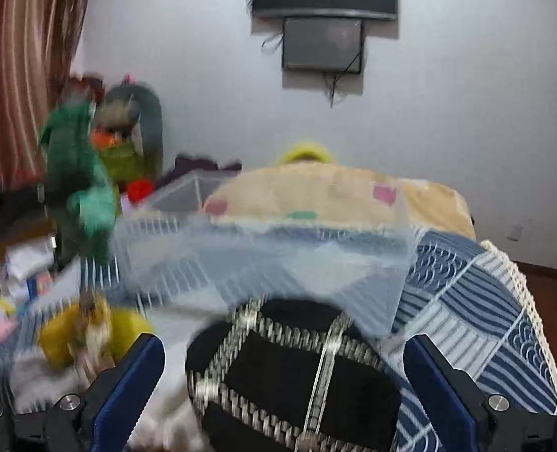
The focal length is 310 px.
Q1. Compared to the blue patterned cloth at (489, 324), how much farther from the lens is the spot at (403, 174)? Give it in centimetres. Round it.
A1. 133cm

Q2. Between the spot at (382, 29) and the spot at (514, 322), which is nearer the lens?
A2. The spot at (514, 322)

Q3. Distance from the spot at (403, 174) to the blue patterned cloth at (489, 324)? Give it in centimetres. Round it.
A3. 147cm

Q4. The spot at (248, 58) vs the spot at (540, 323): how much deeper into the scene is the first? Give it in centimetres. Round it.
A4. 128cm

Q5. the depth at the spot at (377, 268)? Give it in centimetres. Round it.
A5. 19cm

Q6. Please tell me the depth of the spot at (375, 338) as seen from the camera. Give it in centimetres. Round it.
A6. 21cm

